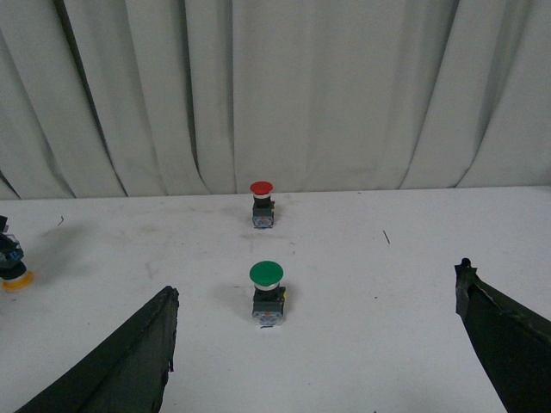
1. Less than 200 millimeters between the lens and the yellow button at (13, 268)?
no
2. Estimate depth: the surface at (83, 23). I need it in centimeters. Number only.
51.9
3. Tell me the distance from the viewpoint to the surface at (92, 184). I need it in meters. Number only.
0.699
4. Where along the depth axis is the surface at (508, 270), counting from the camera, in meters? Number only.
0.491
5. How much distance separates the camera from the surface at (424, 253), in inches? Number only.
20.8
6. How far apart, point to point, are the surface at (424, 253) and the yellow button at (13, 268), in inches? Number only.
23.5
